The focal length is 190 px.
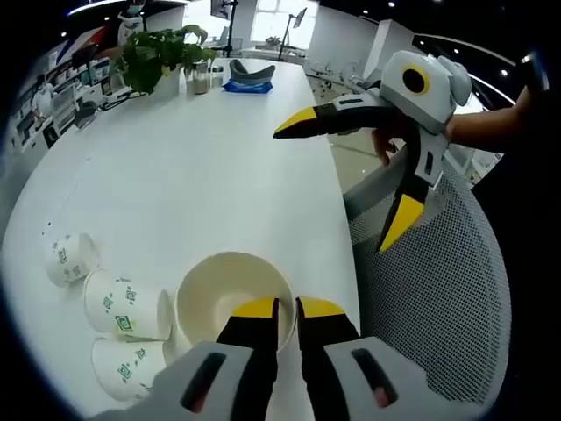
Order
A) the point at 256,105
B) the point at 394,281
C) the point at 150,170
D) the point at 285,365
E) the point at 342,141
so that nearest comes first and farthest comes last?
the point at 285,365 → the point at 394,281 → the point at 150,170 → the point at 256,105 → the point at 342,141

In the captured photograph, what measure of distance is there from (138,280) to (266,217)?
195 millimetres

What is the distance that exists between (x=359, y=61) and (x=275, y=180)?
520.6 cm

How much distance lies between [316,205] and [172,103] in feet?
1.847

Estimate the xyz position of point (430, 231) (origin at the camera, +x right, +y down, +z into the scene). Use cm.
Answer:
(20.2, 3.0, 19.6)

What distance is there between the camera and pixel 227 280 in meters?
0.114

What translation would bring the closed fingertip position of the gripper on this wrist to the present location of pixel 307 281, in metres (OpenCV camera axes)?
(0.029, 0.036, 0.083)

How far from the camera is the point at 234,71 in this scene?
1.665ft

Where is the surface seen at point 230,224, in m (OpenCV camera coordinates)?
(-0.071, 0.020, 0.235)

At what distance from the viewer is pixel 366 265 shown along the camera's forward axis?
0.261 metres

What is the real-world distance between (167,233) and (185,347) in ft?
0.474

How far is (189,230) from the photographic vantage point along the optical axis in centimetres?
21.8

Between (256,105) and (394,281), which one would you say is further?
(256,105)

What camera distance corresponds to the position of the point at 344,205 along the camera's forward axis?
297 millimetres

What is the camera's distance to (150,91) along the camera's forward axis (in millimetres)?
408

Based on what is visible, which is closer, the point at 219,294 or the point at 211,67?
the point at 219,294

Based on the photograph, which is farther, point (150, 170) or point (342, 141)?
point (342, 141)

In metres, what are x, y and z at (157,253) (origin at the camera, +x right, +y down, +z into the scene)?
(-0.160, 0.056, 0.187)

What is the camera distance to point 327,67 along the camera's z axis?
3705 millimetres

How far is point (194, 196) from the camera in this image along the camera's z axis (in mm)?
252

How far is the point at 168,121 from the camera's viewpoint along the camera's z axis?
37.6 cm

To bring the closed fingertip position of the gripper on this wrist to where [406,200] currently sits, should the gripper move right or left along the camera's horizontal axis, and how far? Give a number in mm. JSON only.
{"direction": "right", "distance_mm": 95}

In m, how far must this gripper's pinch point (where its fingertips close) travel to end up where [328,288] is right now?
0.109

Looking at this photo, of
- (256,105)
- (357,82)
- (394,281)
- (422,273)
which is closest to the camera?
(422,273)

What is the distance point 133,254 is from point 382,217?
14.48 inches

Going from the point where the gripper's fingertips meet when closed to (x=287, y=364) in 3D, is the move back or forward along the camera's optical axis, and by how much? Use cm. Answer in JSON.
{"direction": "forward", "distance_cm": 1.9}

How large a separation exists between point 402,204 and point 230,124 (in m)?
0.403
